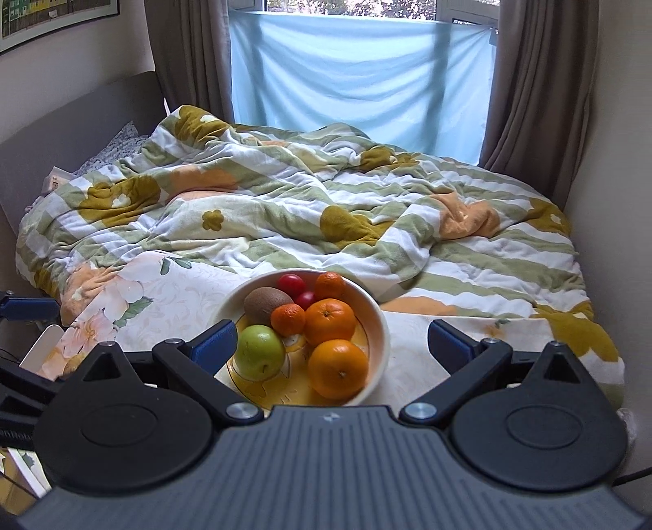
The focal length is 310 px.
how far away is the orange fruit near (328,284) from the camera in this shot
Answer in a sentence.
The depth of the orange fruit near (328,284) is 0.342m.
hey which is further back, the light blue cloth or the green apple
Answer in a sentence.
For the light blue cloth versus the green apple, the deeper object is the light blue cloth.
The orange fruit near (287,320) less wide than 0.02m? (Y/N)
N.
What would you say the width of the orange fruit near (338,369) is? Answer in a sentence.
Side to side, the width of the orange fruit near (338,369) is about 0.056m.
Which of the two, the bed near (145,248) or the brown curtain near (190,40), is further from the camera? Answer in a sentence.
Looking at the bed near (145,248) and the brown curtain near (190,40), the one further back is the brown curtain.
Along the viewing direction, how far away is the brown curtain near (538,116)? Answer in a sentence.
The brown curtain near (538,116) appears at a camera distance of 0.951m.
